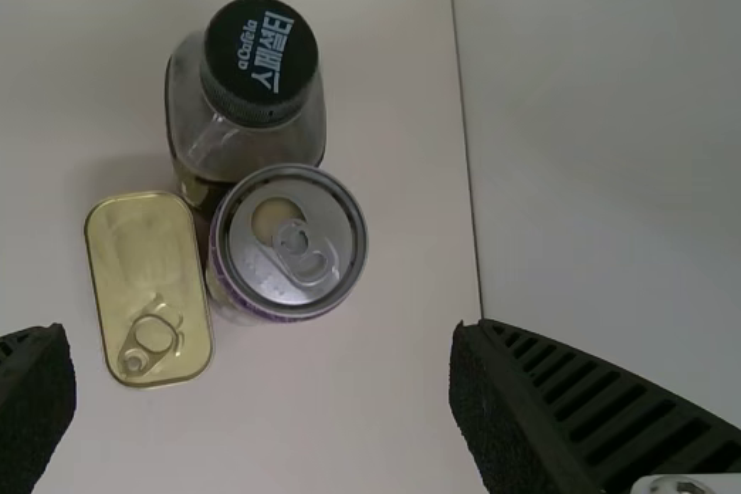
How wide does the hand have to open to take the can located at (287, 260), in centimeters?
Side to side, the width of the can located at (287, 260) is about 5.6 cm.
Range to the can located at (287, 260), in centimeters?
The distance between the camera and the can located at (287, 260) comes out to 19.6 cm.
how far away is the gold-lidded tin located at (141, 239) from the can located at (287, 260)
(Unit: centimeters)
The distance of the can located at (287, 260) from the gold-lidded tin located at (141, 239) is about 11.9 cm.
